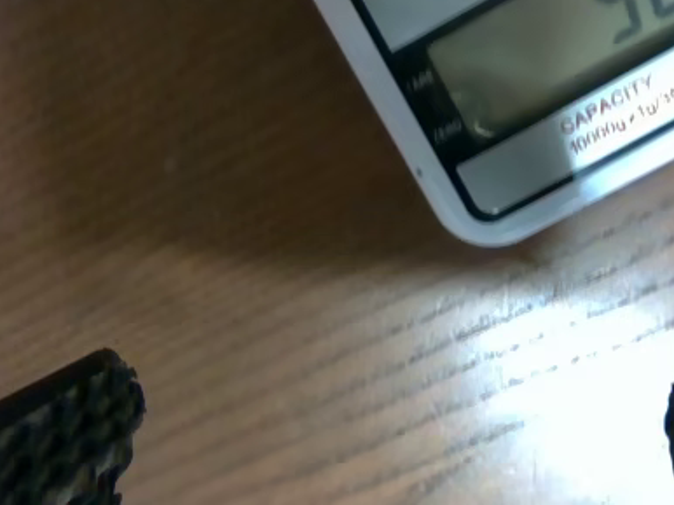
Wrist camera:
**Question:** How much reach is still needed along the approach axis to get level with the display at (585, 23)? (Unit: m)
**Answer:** 0.035 metres from the fingertips.

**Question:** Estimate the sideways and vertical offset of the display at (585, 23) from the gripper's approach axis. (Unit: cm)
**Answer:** The gripper should go 3.3 centimetres to the right and 5.4 centimetres up.

